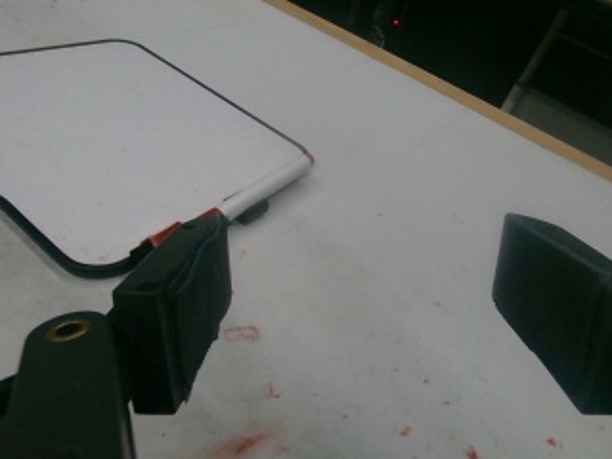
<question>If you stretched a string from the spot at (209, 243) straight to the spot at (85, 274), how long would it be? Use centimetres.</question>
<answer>11.5 cm.</answer>
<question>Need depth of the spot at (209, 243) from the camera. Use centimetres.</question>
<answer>8.9 cm.</answer>
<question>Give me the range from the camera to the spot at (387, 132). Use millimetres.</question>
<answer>332 mm.</answer>
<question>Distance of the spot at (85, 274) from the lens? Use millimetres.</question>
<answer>177 mm.</answer>
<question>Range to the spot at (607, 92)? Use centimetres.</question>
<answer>133.0 cm.</answer>
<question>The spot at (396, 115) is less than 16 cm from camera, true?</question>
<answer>Nope.</answer>
